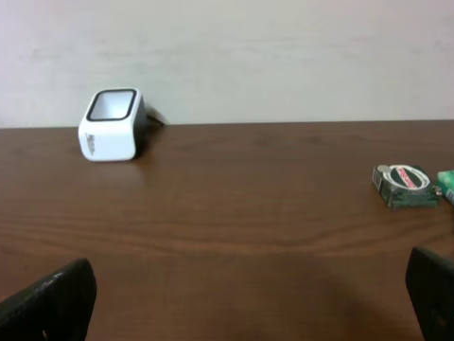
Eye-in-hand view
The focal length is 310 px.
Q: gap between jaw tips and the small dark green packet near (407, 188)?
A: 13.3 inches
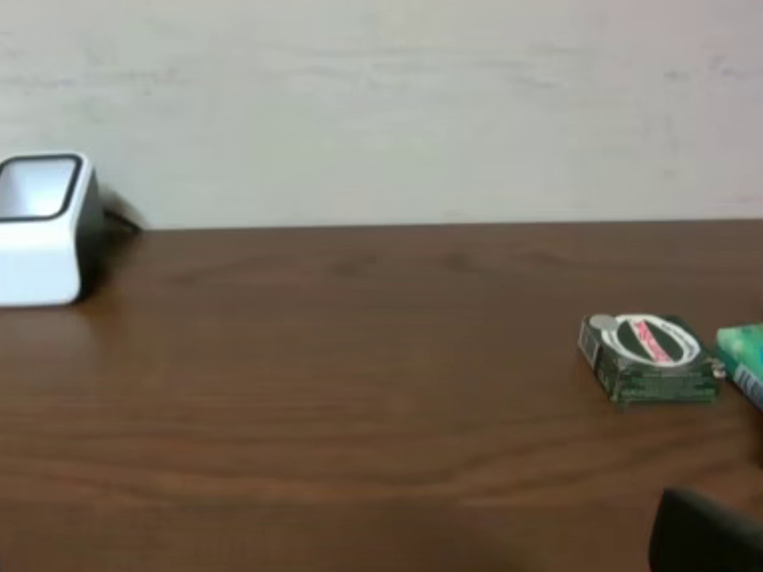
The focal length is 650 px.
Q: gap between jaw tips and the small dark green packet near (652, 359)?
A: 13.5 inches
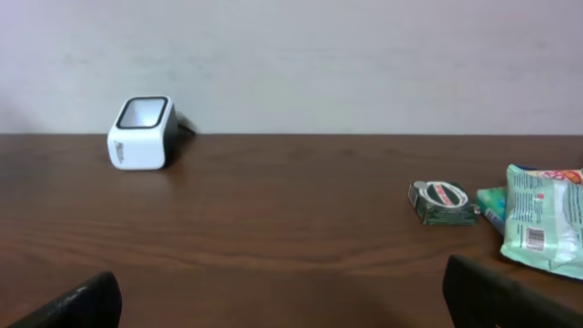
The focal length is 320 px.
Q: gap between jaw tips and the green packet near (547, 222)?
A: 13.5 inches
